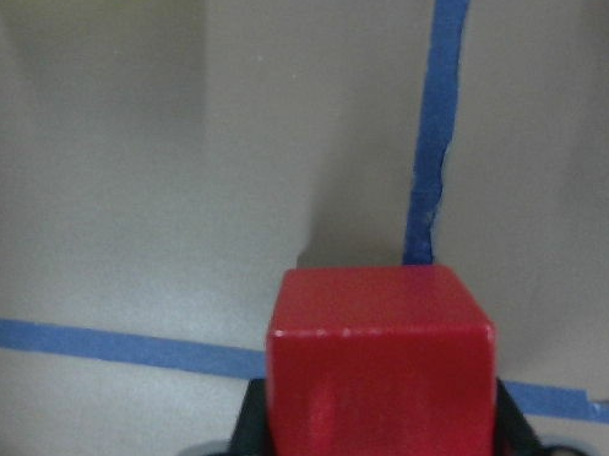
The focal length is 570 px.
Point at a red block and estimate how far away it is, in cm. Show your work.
Location: (381, 352)
Edge pixels: (267, 381), (494, 381)
Apparent size = 494 - 267 = 227 px
Real size ≈ 4.9 cm
Depth = focal length * real size / apparent size = 570 * 4.9 / 227 = 12.3 cm
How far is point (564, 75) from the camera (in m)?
0.16
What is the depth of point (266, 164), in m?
0.17
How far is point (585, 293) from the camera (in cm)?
16.6
